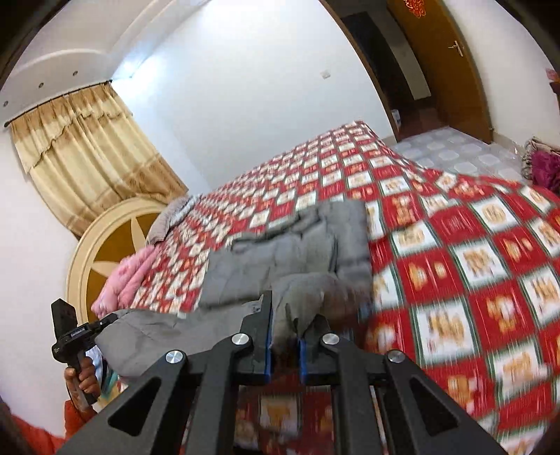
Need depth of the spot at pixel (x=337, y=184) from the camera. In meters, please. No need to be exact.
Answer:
0.7 meters.
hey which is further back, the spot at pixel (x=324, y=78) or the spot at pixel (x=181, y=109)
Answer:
The spot at pixel (x=181, y=109).
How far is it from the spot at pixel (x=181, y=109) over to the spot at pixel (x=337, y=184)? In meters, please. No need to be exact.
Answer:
2.5 meters.
